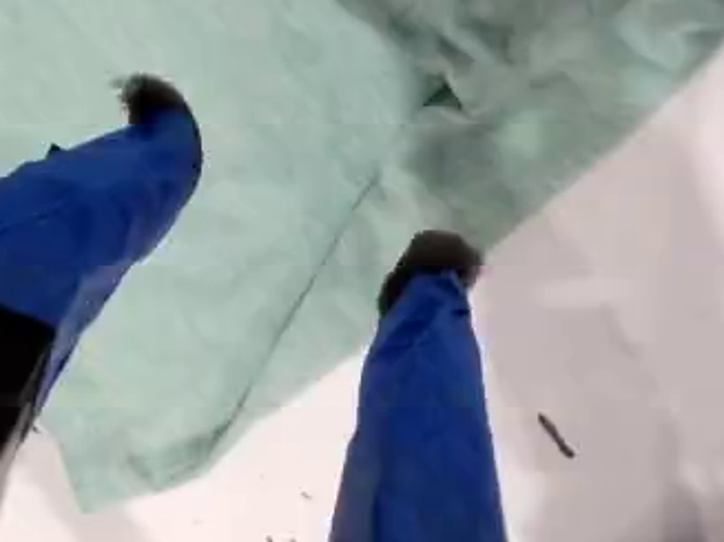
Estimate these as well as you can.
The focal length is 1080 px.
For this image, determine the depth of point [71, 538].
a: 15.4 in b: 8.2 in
a
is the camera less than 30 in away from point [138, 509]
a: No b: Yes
b
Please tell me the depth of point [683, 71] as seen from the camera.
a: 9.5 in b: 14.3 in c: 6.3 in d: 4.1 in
a
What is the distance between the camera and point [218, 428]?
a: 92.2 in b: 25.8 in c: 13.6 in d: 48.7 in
c
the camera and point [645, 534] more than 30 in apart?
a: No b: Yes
a
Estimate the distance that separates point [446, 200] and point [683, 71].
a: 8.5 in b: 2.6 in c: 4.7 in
b
